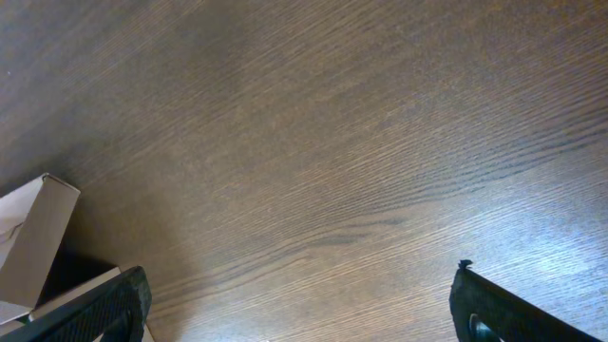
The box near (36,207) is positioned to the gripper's left.
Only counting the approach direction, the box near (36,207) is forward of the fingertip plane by one hundred ninety-one millimetres.
